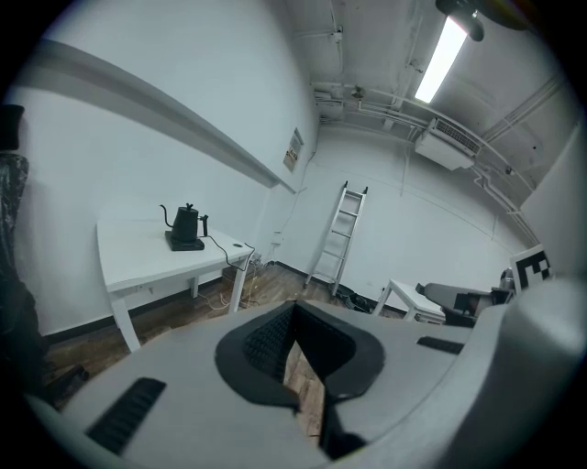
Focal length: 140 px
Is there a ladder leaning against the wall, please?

Yes, a ladder is leaning against the wall.

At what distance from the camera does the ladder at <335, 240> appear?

2.37 m.

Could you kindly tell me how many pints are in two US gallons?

There are 16 US pints in two US gallons.

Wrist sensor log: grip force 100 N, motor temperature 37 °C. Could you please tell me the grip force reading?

100 N

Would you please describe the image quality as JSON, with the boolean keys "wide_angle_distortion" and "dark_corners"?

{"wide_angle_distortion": true, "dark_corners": true}

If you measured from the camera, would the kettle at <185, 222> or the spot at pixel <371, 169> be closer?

The kettle at <185, 222>.

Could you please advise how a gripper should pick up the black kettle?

By its handle, keeping it upright

